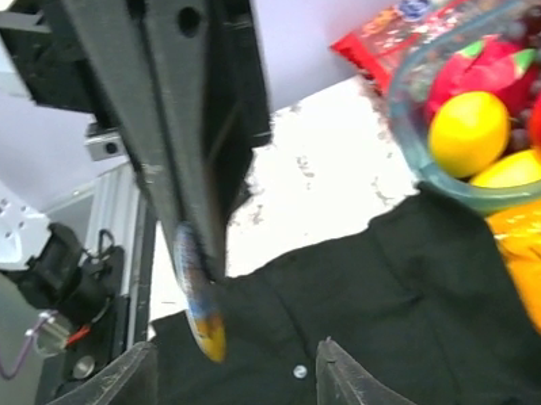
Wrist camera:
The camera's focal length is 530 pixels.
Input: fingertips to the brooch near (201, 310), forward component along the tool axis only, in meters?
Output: Looks like 0.011 meters.
